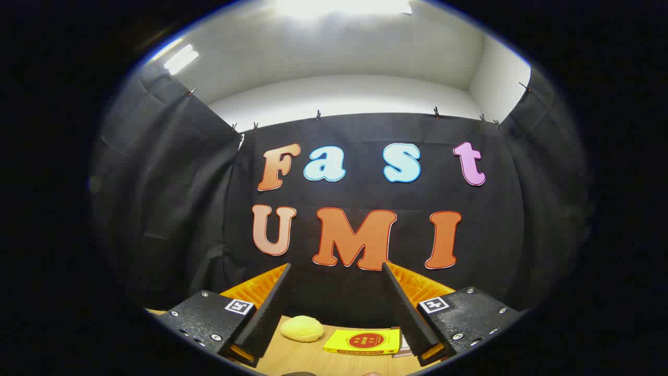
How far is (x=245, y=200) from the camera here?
3.472 ft

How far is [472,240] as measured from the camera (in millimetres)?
616

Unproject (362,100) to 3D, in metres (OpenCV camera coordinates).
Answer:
(0.248, -1.119, 1.511)

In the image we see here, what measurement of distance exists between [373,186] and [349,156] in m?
0.25

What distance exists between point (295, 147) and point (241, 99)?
2.02 meters

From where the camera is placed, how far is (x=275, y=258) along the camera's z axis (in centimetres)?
85.6

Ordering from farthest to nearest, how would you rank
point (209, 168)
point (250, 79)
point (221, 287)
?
point (250, 79) → point (209, 168) → point (221, 287)

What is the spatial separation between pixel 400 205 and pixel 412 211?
0.07 m

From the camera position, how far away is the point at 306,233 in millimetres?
852

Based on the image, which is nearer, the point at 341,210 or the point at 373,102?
the point at 341,210

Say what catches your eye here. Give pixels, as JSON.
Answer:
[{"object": "lumpy yellow sponge-like blob", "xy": [301, 329]}, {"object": "pale wood-grain worktop", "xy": [308, 357]}, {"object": "red circle", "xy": [364, 342]}]

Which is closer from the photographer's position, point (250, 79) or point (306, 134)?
point (306, 134)

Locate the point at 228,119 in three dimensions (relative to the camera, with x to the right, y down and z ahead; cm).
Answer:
(-152.5, -120.4, 180.1)

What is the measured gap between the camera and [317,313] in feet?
2.22

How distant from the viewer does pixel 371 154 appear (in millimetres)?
903

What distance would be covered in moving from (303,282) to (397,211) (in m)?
0.63

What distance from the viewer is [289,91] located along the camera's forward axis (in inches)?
68.02

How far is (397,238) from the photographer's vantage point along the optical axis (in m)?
0.73
